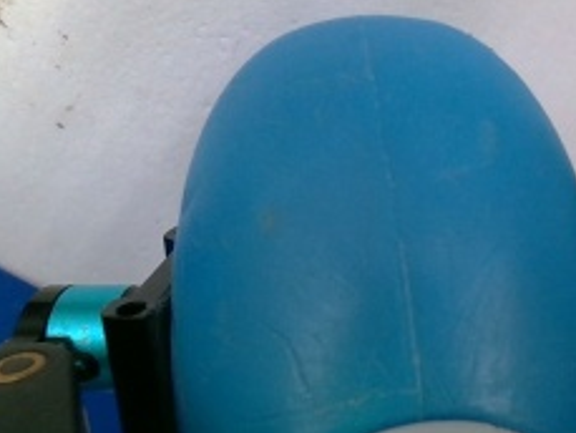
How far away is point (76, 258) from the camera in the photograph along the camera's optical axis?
232 mm

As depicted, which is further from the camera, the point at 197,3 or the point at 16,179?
the point at 16,179

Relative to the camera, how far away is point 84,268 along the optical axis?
0.763 feet

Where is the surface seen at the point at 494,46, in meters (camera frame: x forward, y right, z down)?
(0.200, 0.078, -0.064)

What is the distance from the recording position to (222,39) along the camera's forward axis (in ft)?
0.678

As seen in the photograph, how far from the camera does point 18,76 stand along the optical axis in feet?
0.706

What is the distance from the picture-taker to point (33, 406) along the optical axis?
6.5 cm

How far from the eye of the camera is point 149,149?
0.717 ft

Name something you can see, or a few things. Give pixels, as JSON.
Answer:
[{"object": "rounded blue bottle", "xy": [398, 250]}]

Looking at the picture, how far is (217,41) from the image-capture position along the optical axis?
20.7cm

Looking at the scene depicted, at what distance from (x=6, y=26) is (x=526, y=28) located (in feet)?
0.618

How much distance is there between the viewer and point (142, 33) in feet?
0.683

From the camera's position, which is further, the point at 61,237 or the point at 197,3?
the point at 61,237

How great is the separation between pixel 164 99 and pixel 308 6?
0.063 m

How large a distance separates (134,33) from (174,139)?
0.039 meters

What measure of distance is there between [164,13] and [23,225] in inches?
3.90

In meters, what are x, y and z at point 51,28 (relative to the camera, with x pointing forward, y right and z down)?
(0.210, -0.083, -0.066)
